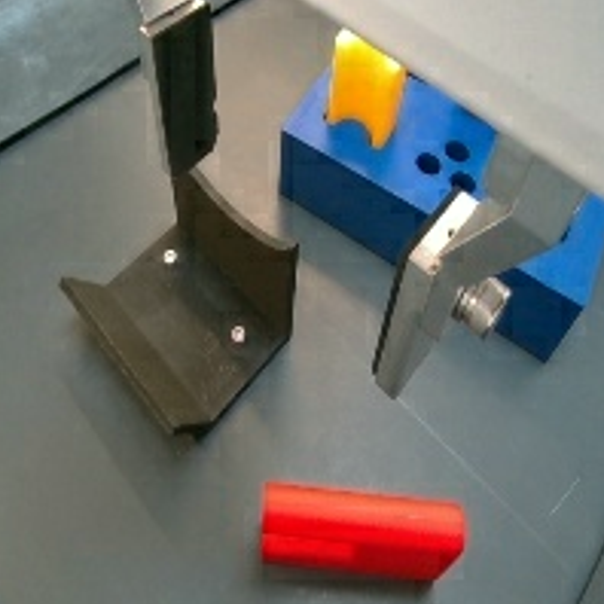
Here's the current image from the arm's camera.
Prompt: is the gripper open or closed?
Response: open, with nothing between its fingers

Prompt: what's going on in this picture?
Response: a robot gripper is hovering over a grey surface with a black bracket-like holder, a red piece, and a blue block with holes that has a yellow piece on it.

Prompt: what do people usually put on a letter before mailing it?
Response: a postage stamp

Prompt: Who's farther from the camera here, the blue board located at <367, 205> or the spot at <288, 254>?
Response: the blue board located at <367, 205>

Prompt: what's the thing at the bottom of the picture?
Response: it's a red, rounded block lying on the grey surface.

